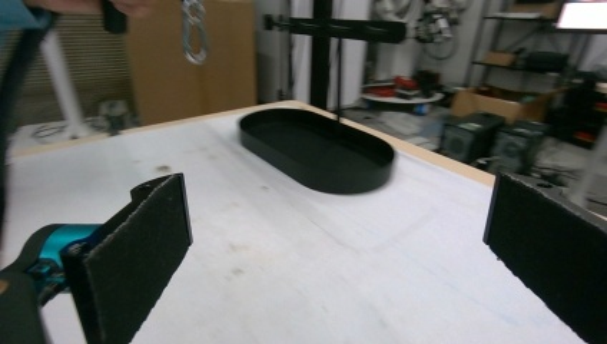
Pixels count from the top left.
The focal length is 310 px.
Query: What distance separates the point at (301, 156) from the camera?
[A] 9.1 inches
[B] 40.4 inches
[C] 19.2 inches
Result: [C] 19.2 inches
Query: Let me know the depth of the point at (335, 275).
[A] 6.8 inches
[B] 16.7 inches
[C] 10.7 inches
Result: [C] 10.7 inches
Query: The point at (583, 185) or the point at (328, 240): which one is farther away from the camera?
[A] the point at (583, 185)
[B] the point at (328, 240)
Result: [A] the point at (583, 185)
